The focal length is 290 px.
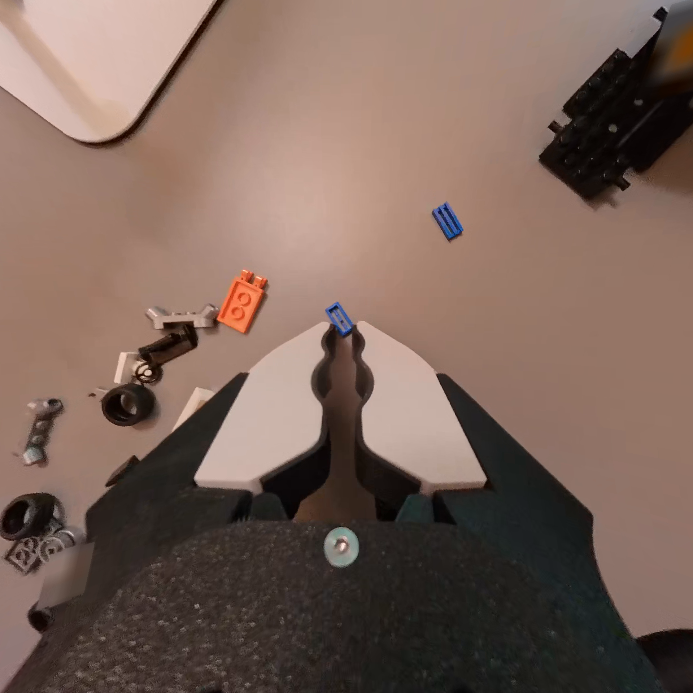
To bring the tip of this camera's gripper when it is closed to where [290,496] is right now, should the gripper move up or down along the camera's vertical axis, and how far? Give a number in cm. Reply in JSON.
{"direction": "down", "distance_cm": 4.5}

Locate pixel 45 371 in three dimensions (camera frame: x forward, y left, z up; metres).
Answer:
(0.159, 0.164, -0.014)

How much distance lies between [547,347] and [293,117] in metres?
0.171

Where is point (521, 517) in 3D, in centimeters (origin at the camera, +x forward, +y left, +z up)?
(5.8, -3.5, -3.4)

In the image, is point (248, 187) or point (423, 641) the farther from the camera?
point (248, 187)

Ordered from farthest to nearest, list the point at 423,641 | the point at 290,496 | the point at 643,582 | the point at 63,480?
the point at 63,480 > the point at 643,582 > the point at 290,496 > the point at 423,641

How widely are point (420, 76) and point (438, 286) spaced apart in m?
0.105

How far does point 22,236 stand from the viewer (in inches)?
6.29

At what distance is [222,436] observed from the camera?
0.072 metres

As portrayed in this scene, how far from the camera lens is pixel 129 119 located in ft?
0.498

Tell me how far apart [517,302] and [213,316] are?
150 mm

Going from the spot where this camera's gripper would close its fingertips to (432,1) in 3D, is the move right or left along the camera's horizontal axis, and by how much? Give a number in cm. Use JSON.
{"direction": "right", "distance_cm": 4.4}

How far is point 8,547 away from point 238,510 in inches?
8.18

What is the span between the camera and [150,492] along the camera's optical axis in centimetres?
6.0

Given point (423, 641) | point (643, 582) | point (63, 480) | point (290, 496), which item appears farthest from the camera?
point (63, 480)

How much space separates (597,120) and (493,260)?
0.078 metres

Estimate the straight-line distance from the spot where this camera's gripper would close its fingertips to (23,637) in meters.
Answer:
0.243

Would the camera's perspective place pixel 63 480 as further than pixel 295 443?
Yes

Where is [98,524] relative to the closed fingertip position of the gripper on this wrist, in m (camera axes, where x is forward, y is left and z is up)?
(0.007, 0.127, -0.101)

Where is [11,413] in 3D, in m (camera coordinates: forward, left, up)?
(0.160, 0.184, -0.037)

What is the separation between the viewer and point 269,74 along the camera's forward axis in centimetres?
15.0

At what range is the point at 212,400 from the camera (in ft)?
0.272

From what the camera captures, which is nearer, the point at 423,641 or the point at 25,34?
the point at 423,641

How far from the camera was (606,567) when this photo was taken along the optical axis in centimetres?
13.7

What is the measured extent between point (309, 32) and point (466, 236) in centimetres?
13.2

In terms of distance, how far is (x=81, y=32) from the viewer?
153 millimetres

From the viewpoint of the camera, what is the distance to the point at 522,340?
14.1 centimetres
